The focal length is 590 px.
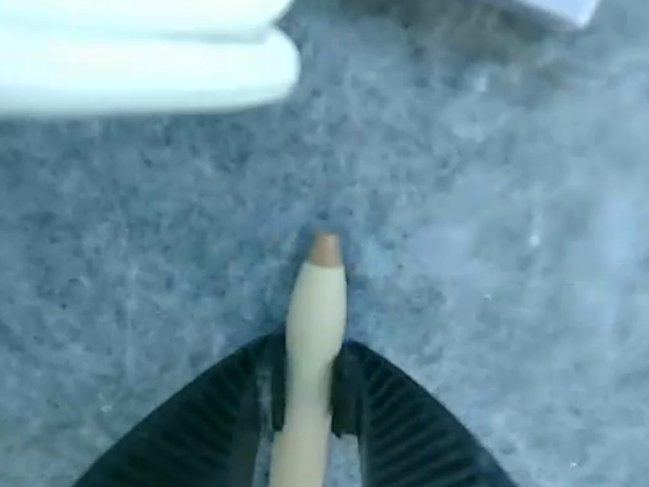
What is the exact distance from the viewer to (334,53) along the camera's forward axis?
10.3 centimetres

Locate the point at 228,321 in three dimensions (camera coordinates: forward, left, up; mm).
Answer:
(120, 19, -16)

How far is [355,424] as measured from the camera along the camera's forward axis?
0.354 feet

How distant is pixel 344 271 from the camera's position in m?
0.115

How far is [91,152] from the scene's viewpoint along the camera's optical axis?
112 millimetres

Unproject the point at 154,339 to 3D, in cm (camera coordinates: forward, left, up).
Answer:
(12.3, 3.5, -2.0)

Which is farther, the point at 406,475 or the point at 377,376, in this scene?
the point at 377,376

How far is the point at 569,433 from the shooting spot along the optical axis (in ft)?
0.396

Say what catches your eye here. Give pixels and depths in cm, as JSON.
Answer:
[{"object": "pencil", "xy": [314, 296], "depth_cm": 11.4}]

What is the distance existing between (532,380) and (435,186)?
0.145 feet

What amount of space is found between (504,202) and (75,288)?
0.085 meters

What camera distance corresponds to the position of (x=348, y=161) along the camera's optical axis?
10.9 cm

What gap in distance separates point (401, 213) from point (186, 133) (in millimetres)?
42

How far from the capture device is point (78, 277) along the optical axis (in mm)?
120

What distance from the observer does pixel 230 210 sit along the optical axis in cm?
11.3

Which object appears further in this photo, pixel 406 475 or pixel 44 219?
pixel 44 219
